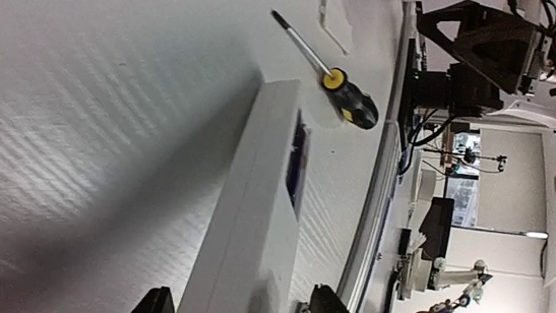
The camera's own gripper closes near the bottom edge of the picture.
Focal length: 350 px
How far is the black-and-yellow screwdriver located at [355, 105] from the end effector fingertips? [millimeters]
182

